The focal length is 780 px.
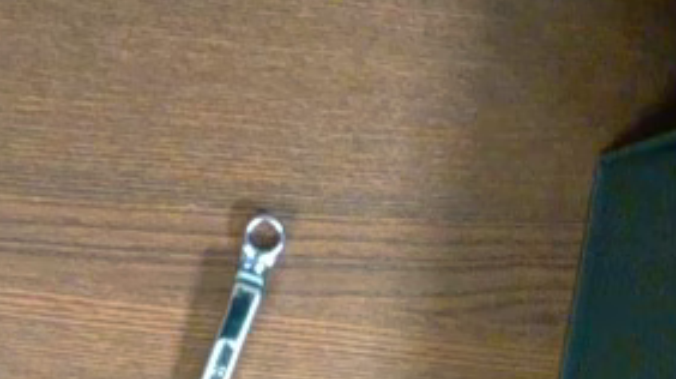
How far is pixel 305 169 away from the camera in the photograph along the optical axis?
0.992 ft

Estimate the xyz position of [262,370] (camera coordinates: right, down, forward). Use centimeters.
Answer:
(-2.8, 6.8, 28.9)

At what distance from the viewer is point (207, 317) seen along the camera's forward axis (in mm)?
287

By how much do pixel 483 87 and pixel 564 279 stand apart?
0.262 ft

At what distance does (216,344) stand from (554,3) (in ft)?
0.618

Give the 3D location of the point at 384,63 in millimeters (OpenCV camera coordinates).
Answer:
(16, -48, 314)

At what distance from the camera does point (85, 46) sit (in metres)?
0.289

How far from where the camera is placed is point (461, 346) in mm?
308

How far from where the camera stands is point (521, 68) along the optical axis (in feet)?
1.071

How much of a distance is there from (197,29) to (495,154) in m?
0.124

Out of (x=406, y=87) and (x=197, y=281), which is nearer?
(x=197, y=281)

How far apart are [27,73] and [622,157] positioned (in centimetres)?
22.5

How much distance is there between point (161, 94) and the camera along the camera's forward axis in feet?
0.962

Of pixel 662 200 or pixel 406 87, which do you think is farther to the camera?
pixel 406 87

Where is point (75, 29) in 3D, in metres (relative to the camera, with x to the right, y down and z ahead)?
(-0.100, -0.062, 0.289)

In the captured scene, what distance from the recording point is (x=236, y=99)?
29.9cm

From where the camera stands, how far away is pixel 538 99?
1.071 feet

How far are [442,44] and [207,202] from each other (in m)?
0.111

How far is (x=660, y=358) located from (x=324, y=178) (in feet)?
0.410

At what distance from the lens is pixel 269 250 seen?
0.295m
